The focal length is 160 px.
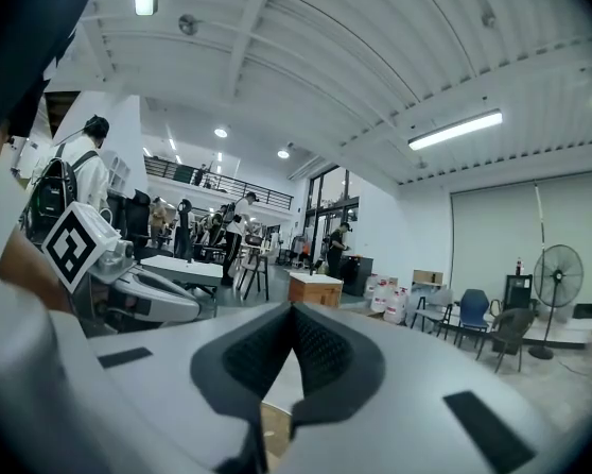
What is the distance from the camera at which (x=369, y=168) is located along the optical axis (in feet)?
9.120

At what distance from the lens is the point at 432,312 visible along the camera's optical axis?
182.8 centimetres

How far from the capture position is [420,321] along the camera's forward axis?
2109 millimetres

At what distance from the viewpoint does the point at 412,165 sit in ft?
8.082

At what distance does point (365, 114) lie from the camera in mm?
1663

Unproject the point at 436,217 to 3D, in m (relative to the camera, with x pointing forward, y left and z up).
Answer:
(2.610, -2.842, 0.352)

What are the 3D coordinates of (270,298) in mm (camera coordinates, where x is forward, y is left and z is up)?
(2390, 399, -946)

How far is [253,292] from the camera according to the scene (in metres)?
2.473

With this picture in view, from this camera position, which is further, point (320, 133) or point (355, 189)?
point (355, 189)

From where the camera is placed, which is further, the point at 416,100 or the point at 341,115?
the point at 341,115

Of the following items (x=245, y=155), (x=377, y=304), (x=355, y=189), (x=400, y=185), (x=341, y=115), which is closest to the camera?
(x=341, y=115)

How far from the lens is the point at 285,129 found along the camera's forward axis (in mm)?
1939

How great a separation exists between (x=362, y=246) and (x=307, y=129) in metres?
3.262

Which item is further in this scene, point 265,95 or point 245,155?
point 245,155

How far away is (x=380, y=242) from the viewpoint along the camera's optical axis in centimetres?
373.1

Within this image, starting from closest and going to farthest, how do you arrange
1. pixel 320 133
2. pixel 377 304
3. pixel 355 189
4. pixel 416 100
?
pixel 416 100 < pixel 320 133 < pixel 377 304 < pixel 355 189

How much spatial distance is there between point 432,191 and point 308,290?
10.666 ft

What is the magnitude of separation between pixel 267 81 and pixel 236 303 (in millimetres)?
2718

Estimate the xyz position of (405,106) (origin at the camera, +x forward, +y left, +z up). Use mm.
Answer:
(1362, -1352, 1558)

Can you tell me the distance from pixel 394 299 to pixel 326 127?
2.989 m

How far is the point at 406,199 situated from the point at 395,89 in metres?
2.620

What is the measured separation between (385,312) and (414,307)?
0.511 m

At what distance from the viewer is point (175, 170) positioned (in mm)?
5882
